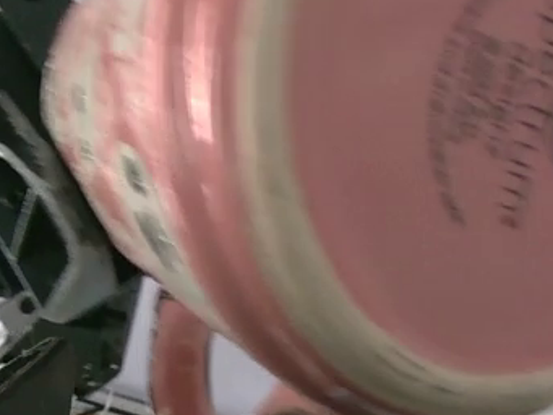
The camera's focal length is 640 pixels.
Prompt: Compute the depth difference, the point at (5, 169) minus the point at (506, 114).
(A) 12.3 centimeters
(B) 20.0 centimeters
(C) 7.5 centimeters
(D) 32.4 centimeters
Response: (A)

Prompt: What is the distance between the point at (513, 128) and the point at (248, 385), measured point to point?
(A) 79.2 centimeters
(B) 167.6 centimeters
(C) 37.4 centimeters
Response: (A)

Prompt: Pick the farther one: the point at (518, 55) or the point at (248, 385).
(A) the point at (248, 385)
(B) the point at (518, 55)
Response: (A)

